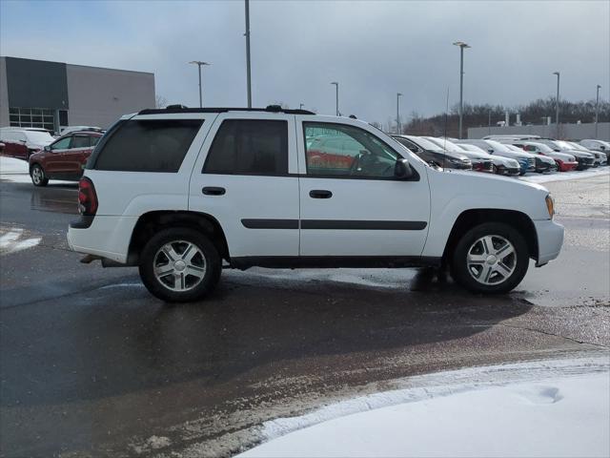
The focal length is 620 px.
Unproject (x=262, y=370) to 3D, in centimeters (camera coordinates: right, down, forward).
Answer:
(-31, 105, 459)

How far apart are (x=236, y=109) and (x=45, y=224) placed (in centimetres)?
688

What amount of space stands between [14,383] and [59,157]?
1570cm

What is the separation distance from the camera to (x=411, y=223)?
6125 mm

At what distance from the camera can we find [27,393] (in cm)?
425

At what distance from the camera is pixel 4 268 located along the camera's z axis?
8.06m

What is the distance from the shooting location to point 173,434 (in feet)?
11.9

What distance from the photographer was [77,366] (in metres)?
4.72

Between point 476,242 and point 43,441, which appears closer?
point 43,441

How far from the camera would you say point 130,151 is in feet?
20.2

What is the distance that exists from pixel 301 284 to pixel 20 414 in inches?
147

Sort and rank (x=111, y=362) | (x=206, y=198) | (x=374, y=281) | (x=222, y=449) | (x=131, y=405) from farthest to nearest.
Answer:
(x=374, y=281)
(x=206, y=198)
(x=111, y=362)
(x=131, y=405)
(x=222, y=449)

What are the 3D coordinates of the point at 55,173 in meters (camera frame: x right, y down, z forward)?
(-7.64, -1.71, 18.97)

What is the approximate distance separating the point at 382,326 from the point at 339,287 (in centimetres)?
148

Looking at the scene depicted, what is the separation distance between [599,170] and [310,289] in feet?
106

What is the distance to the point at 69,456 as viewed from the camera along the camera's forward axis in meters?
3.40

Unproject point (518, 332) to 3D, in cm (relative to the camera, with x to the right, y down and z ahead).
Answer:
(185, 90, 538)

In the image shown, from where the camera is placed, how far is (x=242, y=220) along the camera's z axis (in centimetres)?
605

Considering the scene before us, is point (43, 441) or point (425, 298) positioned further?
point (425, 298)

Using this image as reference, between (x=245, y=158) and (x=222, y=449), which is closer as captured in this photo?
(x=222, y=449)

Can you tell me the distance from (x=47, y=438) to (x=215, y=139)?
3344 millimetres

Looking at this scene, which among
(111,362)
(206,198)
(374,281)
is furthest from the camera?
(374,281)

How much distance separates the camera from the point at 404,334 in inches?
211
